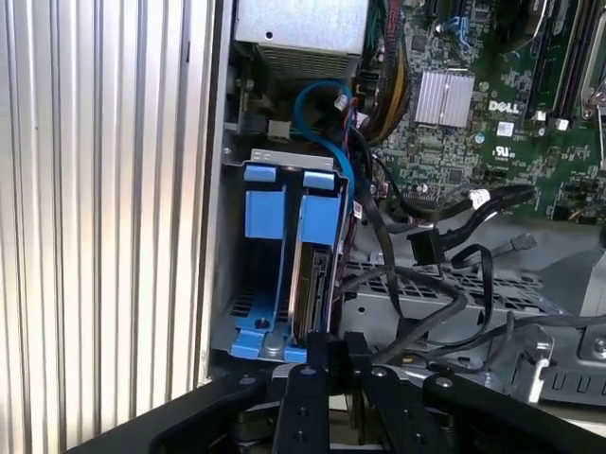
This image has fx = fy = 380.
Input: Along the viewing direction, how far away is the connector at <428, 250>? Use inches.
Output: About 6.0 in
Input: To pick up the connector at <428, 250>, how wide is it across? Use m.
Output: About 0.012 m
